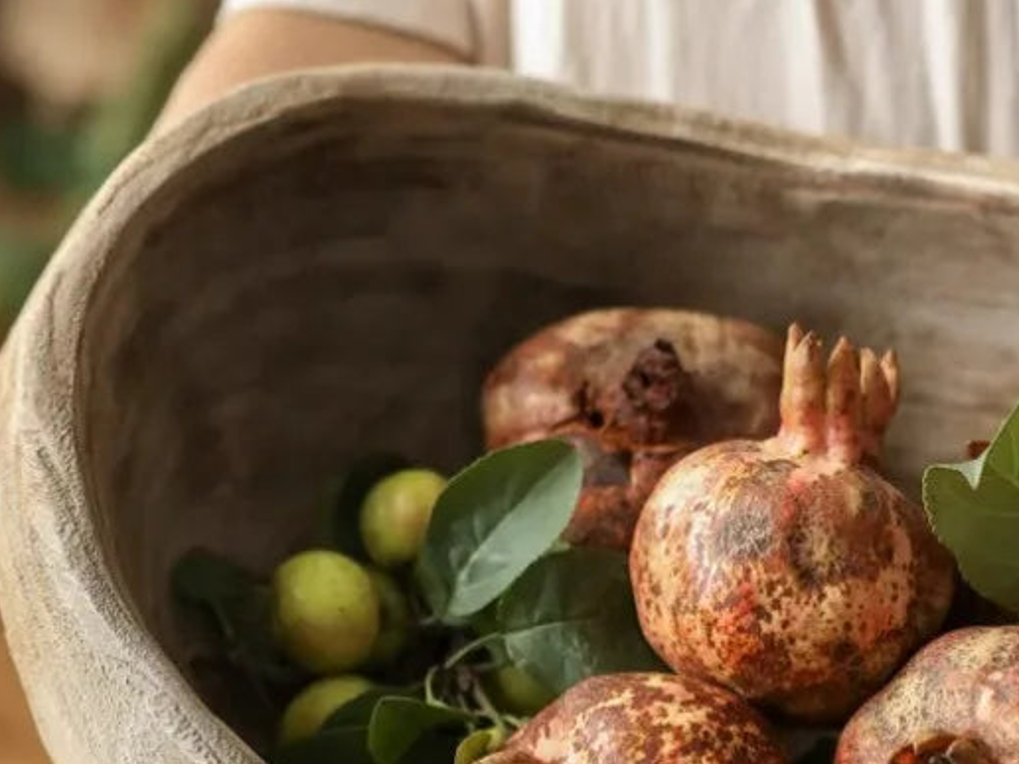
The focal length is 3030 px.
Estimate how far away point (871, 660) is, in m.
0.81
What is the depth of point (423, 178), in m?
0.92
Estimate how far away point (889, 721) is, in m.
0.78
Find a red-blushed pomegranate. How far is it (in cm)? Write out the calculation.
Position in the image: (792, 547)
Opposite edges: (753, 701), (852, 346)
Span in the image = √((852 - 753)² + (701 - 346)²) = 369 px
True span ≈ 9.8 cm
Distance from the camera = focal length · true span / span in the image = 3030 · 9.8 / 369 = 80.5 cm
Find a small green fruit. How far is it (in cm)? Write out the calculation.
Position in the image: (324, 611)
Opposite edges: (307, 551), (344, 670)
Span in the image = √((344 - 307)² + (670 - 551)²) = 125 px
True span ≈ 3.6 cm
Distance from the camera = focal length · true span / span in the image = 3030 · 3.6 / 125 = 87.3 cm
